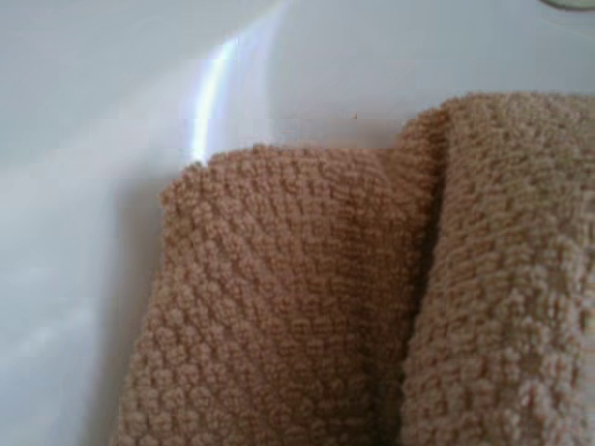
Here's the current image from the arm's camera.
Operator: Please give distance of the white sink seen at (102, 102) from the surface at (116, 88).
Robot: 0.5 cm or so.
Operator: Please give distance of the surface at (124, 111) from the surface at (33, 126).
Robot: 2.0 cm or so.
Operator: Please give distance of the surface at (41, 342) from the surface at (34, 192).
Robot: 3.3 cm or so.
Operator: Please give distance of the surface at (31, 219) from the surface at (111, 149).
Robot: 2.4 cm or so.
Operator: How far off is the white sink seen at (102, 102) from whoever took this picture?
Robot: Depth: 13.4 cm.
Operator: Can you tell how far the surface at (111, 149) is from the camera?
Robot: About 13.3 cm from the camera.
